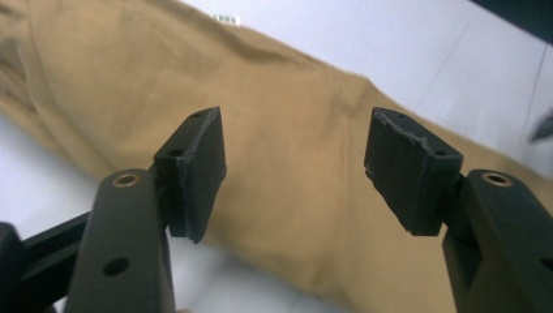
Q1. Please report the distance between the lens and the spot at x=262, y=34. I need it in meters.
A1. 0.231 meters.

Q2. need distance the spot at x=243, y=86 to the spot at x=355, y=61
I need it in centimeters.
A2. 11.6 centimeters.

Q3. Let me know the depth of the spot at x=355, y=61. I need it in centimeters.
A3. 25.5 centimeters.

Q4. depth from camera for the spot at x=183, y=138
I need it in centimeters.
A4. 9.0 centimeters.

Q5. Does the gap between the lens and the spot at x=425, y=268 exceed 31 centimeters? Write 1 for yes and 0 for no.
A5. 0

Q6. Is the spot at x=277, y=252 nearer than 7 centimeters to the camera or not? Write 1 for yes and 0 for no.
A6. 0

